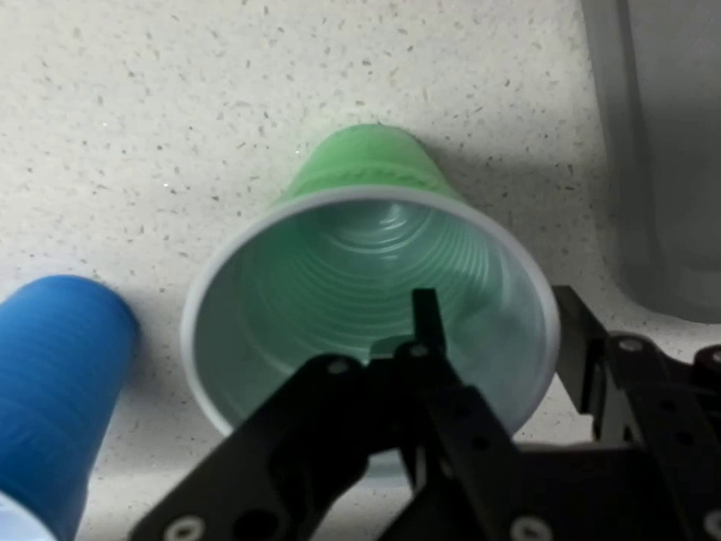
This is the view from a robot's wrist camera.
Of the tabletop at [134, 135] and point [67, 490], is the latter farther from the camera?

no

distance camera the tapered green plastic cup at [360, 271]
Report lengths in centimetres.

It's 23.1 centimetres away.

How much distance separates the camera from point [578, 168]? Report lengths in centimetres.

23.4 centimetres.

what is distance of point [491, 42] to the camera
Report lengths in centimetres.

It's roughly 20.9 centimetres from the lens.

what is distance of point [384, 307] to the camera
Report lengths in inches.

I'd estimate 8.6 inches.

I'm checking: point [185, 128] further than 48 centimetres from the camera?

no

